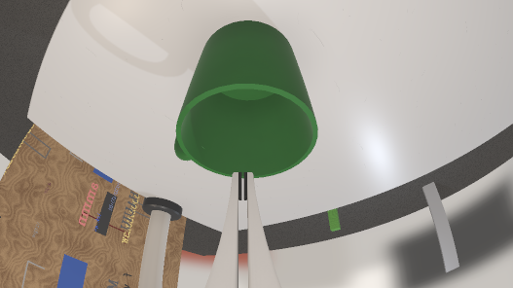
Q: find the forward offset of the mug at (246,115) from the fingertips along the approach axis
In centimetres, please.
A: 7.5
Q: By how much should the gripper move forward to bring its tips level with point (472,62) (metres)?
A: 0.091
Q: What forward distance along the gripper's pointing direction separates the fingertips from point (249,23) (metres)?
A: 0.092
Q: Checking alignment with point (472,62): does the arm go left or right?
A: right
